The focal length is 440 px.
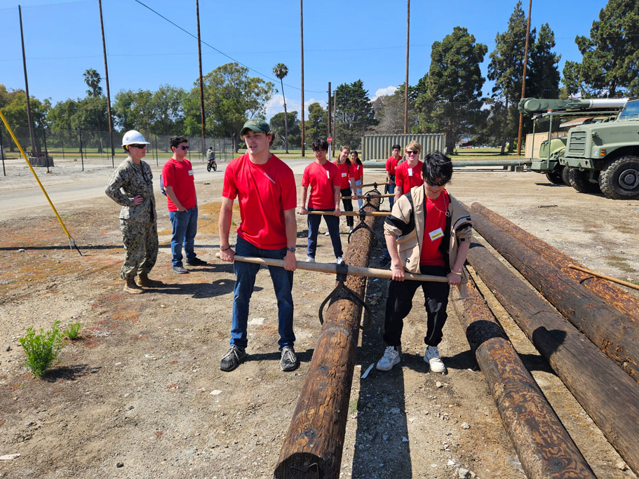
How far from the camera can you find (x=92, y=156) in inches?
1721

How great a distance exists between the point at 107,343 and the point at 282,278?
1.84 metres

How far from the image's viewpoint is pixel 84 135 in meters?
41.4

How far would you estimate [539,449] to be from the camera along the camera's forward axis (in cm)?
224

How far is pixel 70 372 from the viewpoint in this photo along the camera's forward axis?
3590mm

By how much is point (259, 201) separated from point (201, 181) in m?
18.0

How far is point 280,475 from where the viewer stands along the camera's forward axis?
6.73 feet

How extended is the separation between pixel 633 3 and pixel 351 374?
6061 cm

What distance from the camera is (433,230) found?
332cm

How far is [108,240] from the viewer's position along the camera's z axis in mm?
8203

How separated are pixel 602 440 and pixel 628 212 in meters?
9.83

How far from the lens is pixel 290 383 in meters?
3.44

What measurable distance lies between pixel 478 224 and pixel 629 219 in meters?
4.64

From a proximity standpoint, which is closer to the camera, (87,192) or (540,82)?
(87,192)

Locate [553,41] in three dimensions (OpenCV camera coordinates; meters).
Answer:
(26.83, -22.80, 49.84)

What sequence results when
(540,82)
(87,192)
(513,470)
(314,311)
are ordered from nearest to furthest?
(513,470), (314,311), (87,192), (540,82)

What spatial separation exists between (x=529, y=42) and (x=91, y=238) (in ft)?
181

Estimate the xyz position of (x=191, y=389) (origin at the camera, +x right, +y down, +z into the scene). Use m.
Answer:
(-1.00, 1.17, 3.39)

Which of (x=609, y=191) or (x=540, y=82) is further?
(x=540, y=82)

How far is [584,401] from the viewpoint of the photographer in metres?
2.90

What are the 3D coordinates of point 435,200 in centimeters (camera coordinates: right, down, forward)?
(88, -30, 327)

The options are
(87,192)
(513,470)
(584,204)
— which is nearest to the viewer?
(513,470)

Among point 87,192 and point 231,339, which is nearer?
point 231,339
